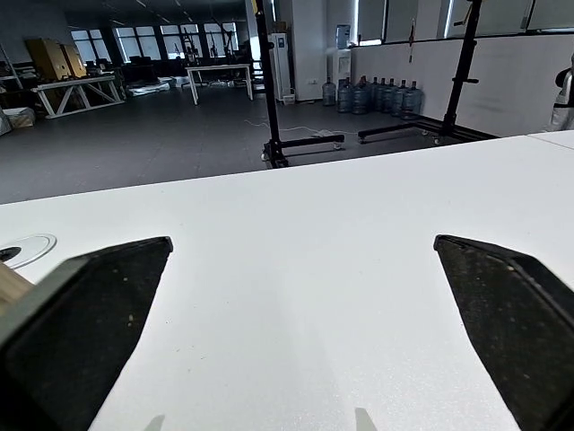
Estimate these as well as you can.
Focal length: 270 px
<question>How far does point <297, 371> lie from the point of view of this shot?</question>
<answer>14.8 centimeters</answer>
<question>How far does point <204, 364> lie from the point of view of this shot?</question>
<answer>15.5 centimeters</answer>
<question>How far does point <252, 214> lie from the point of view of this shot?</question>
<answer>29.3 centimeters</answer>
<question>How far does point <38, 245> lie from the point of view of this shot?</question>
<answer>26.2 centimeters</answer>
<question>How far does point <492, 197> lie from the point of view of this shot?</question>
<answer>29.3 centimeters</answer>
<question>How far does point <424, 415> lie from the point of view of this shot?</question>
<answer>13.0 centimeters</answer>
